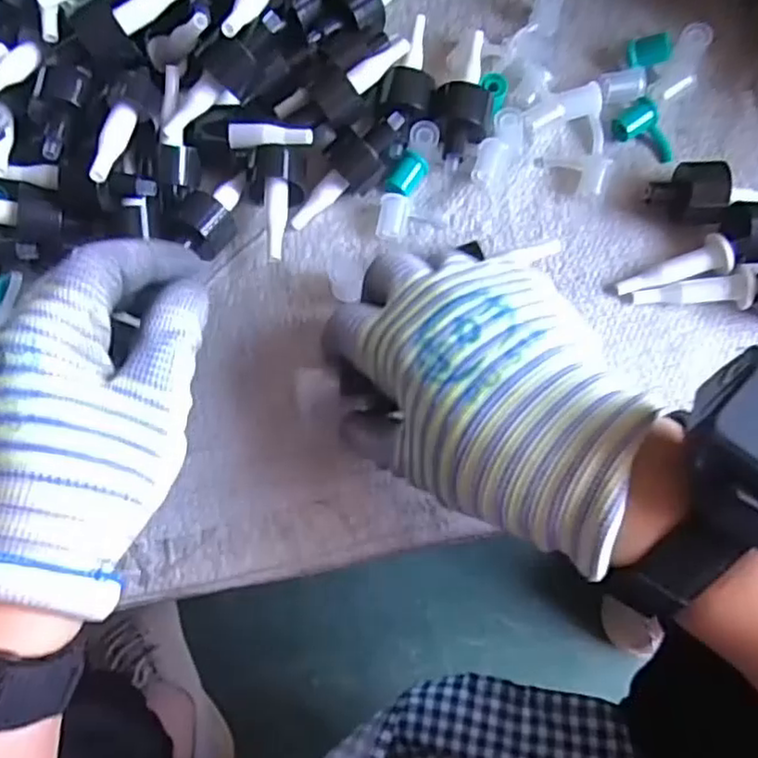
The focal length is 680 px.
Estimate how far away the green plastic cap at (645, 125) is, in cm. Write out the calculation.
Endpoints: (643, 95), (667, 163)
Actual size ≈ 3.8 cm
Size in pixels = √((667 - 643)² + (163 - 95)²) = 72 px
Distance = focal length × actual size / size in pixels = 680 × 3.8 / 72 = 35.9 cm
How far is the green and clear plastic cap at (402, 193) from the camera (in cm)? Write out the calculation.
Endpoints: (416, 152), (384, 236)
Actual size ≈ 4.8 cm
Size in pixels = √((416 - 384)² + (236 - 152)²) = 90 px
Distance = focal length × actual size / size in pixels = 680 × 4.8 / 90 = 36.3 cm
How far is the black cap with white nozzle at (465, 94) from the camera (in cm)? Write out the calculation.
Endpoints: (475, 31), (474, 145)
Actual size ≈ 6.1 cm
Size in pixels = √((475 - 474)² + (145 - 31)²) = 114 px
Distance = focal length × actual size / size in pixels = 680 × 6.1 / 114 = 36.4 cm
